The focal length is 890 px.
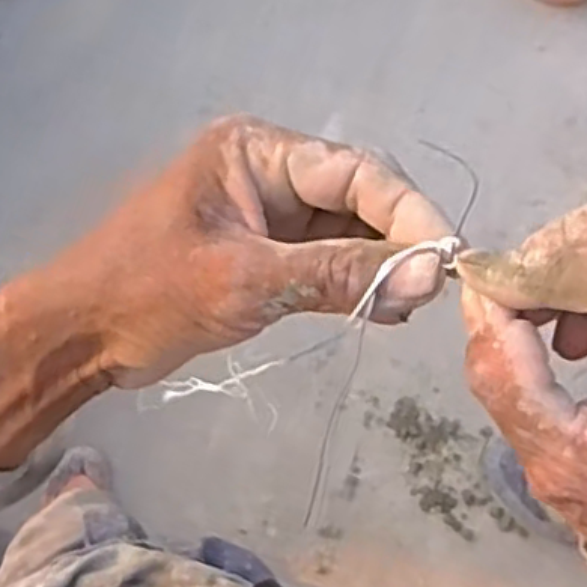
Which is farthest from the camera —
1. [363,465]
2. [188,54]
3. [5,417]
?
[188,54]

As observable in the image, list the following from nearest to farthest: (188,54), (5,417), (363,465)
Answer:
(5,417) < (363,465) < (188,54)

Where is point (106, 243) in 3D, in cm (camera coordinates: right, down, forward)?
(-6.1, -1.6, 28.2)

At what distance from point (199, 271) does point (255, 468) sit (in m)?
1.265

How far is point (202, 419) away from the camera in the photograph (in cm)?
152.0

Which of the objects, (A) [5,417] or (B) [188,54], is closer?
(A) [5,417]

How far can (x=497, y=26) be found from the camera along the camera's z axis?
1771mm

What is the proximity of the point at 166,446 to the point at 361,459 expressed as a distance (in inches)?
12.84

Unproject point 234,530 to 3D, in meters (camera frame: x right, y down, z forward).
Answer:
(-0.099, 0.383, 1.471)

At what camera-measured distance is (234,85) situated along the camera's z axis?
1.651 metres

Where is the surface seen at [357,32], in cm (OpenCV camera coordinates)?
(12.6, -51.7, 174.3)

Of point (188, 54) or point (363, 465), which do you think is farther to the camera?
point (188, 54)

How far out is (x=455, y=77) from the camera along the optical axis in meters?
1.734

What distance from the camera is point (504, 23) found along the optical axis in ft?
5.819

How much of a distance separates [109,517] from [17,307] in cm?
49.8

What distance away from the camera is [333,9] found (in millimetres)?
1740

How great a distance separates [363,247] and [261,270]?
0.108 feet

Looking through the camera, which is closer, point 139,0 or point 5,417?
point 5,417

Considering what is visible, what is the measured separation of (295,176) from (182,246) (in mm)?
45

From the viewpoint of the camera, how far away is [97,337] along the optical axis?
11.40 inches

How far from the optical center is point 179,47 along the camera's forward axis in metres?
1.647

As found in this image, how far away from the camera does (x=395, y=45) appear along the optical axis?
1746 mm

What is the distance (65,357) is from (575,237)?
165 mm
